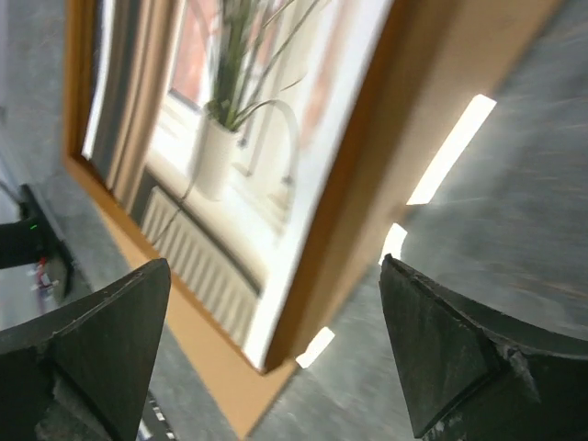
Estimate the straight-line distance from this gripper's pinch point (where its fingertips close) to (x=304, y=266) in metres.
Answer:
0.058

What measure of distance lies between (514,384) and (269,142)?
0.536ft

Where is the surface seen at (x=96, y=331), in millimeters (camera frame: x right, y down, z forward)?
(-45, 25, 88)

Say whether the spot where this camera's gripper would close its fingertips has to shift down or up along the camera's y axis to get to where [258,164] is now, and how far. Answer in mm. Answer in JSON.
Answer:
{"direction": "up", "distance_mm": 47}

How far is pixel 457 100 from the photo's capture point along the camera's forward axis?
161 mm

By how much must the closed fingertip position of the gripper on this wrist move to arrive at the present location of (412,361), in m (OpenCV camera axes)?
(0.041, 0.023, -0.035)

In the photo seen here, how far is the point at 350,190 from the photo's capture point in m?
0.198

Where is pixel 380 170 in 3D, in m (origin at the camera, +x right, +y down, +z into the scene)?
(0.040, -0.023, 0.187)

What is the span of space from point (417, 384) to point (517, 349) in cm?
4.9

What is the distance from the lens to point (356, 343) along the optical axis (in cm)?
21.3

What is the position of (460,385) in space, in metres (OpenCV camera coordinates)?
(0.035, 0.035, 0.085)

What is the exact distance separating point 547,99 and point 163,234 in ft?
0.856

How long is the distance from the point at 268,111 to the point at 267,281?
9.0 centimetres

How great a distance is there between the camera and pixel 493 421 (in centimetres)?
7.3

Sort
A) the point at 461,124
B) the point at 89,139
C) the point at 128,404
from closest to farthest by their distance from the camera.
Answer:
the point at 128,404
the point at 461,124
the point at 89,139

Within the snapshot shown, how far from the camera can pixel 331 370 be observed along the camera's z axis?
0.228 m

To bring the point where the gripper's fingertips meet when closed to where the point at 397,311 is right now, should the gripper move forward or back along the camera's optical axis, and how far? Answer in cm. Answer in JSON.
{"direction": "back", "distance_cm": 2.0}

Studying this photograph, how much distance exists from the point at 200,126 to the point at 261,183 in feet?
0.259

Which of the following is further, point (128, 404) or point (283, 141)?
point (283, 141)

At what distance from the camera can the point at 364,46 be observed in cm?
15.8

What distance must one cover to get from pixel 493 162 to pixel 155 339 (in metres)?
0.141

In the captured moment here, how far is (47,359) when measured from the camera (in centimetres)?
6.9

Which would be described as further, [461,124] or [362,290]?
[362,290]

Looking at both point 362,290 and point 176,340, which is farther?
point 176,340

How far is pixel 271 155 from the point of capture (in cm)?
20.6

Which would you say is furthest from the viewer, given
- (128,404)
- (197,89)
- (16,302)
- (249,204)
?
(16,302)

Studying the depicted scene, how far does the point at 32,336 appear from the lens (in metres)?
0.074
